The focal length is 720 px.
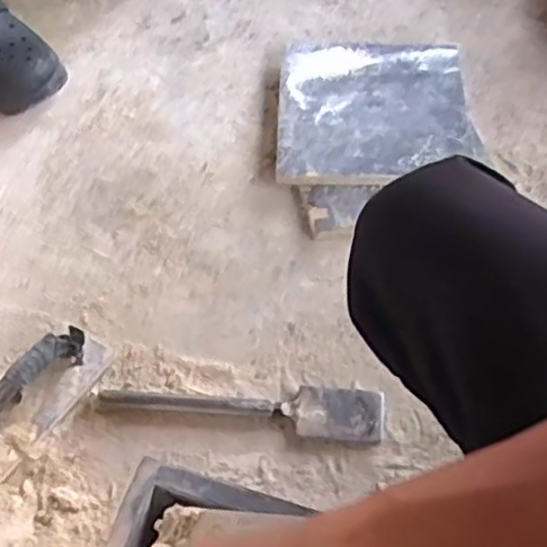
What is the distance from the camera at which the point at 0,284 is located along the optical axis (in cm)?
86.2

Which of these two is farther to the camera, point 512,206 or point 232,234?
point 232,234

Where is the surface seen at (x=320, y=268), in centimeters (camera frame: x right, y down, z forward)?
(5.5, -0.6, 84.5)

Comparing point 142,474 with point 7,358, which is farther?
point 7,358

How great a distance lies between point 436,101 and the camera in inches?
36.02

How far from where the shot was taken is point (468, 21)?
1.048 meters

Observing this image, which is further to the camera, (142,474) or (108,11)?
(108,11)

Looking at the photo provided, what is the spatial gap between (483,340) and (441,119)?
21.30 inches

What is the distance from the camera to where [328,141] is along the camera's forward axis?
2.934ft

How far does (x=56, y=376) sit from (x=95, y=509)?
14.8 centimetres

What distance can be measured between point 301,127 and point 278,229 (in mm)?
140

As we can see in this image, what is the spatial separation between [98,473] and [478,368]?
460 mm

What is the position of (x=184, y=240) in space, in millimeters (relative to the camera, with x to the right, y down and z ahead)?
(-108, -41, 875)

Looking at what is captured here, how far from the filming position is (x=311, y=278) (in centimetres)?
84.3

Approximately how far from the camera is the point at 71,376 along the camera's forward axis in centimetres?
78.2

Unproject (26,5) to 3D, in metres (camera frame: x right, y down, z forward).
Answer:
(-0.374, -0.408, 1.097)

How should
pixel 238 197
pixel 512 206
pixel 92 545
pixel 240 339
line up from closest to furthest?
pixel 512 206
pixel 92 545
pixel 240 339
pixel 238 197

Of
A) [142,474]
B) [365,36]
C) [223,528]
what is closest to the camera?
[223,528]

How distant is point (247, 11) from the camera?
3.488ft

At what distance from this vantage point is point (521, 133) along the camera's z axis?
3.058 ft

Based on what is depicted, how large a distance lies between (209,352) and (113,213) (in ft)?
0.752

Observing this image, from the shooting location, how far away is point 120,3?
3.594ft

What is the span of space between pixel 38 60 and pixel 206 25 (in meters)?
0.253
